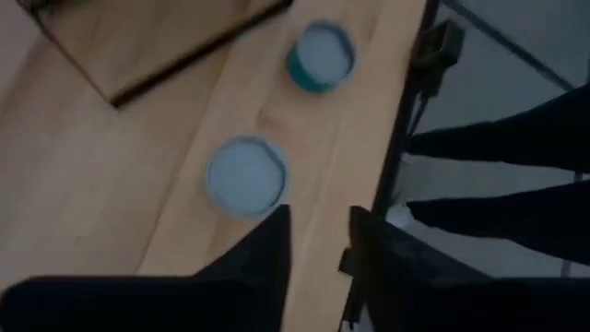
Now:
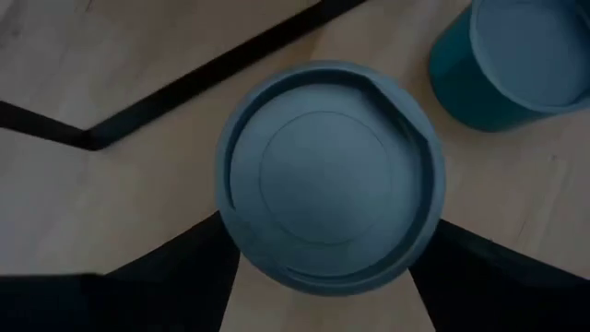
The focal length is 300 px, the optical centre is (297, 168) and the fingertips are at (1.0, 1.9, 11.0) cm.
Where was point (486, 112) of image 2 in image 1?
[311, 84]
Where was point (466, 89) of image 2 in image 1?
[301, 75]
